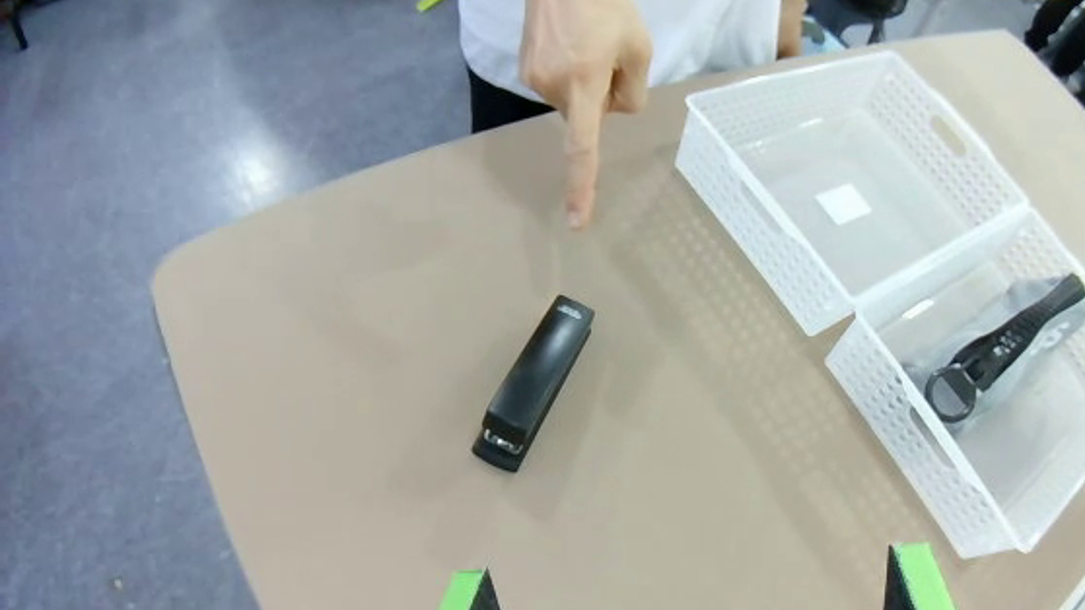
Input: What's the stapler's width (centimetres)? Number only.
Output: 3.2
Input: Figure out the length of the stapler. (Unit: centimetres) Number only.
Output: 11.9
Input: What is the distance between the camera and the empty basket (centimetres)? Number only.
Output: 54.6
